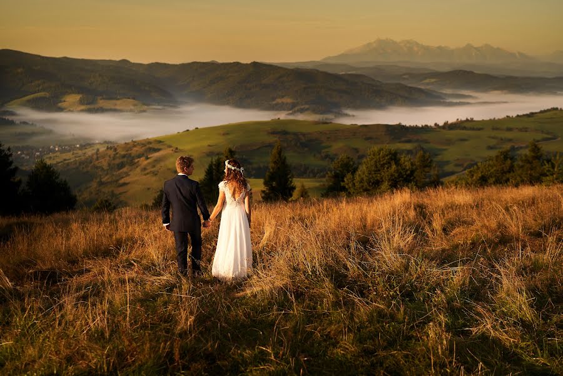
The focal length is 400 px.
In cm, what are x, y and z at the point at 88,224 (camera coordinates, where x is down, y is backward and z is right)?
(96, -1059, -517)

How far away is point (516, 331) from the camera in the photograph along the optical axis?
4.19 meters

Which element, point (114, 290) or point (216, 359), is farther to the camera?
point (114, 290)

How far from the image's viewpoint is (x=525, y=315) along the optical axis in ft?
14.8

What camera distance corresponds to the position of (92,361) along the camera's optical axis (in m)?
3.81

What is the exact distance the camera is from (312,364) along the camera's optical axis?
3.84 meters

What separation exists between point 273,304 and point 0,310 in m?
3.51

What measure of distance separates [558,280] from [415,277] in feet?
6.22

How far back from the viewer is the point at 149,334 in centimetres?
421

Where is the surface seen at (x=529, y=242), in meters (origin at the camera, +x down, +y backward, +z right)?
(1.05, -7.62, 4.78)

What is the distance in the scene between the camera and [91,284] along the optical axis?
6484mm

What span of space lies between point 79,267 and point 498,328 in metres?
6.99

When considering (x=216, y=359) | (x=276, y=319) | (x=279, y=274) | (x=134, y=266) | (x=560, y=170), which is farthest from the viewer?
(x=560, y=170)

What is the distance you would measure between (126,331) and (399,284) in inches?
135

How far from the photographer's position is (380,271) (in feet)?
18.7

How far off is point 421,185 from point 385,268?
67.5m

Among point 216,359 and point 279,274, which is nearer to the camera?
point 216,359

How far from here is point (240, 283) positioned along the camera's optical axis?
6.30 meters

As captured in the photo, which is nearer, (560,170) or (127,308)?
(127,308)

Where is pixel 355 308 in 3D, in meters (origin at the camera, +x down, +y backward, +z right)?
(1.43, -4.71, 0.88)

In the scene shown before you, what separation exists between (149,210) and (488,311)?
43.7ft

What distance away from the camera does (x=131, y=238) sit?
9250mm

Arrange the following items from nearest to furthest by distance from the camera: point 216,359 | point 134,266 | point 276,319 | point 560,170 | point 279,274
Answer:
point 216,359 < point 276,319 < point 279,274 < point 134,266 < point 560,170
